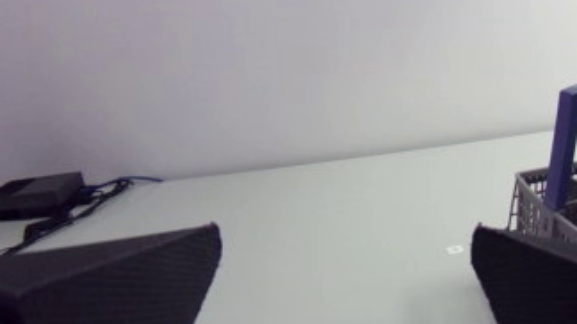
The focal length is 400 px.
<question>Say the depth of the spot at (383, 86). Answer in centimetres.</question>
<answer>approximately 75.4cm</answer>
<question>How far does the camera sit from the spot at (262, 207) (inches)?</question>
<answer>approximately 25.3in</answer>
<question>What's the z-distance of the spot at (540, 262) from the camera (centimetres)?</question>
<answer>approximately 6.6cm</answer>
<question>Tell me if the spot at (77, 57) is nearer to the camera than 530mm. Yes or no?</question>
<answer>no</answer>
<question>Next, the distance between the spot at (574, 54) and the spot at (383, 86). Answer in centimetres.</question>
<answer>approximately 45.0cm</answer>
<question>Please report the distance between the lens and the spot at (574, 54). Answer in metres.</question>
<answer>approximately 0.700m</answer>
